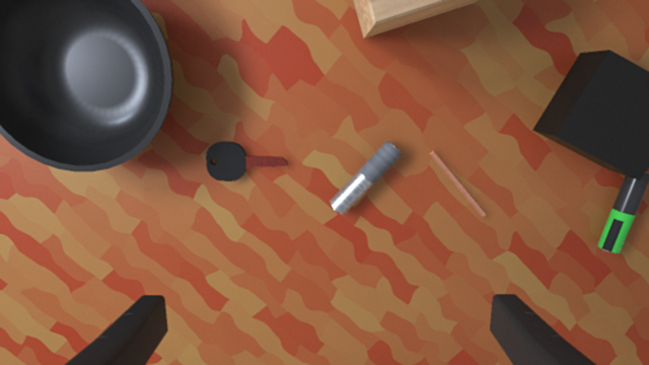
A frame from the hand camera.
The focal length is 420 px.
Find the distance between the key located at (235,161) and the camera. Give it in inches.
Answer: 8.6
Compute the depth of the bowl located at (82,80) in camera coordinates. Give it in inches.
Answer: 8.3
Distance of the battery located at (365,177) from the lens? Give it in inches.
Answer: 8.4
Is the spot at pixel (338,294) or is the block located at (602,113) the farther one from the camera?
Answer: spot at pixel (338,294)
how far away is the spot at pixel (187,302) from the camera in this shot
Give it in inches.
Answer: 9.6
How much farther away does the spot at pixel (240,133) sit than the spot at pixel (139,4)? Give it in inches.
Answer: 1.6
How far off is the spot at pixel (144,220) from whoever took this picture? Give it in inches.
Answer: 9.1
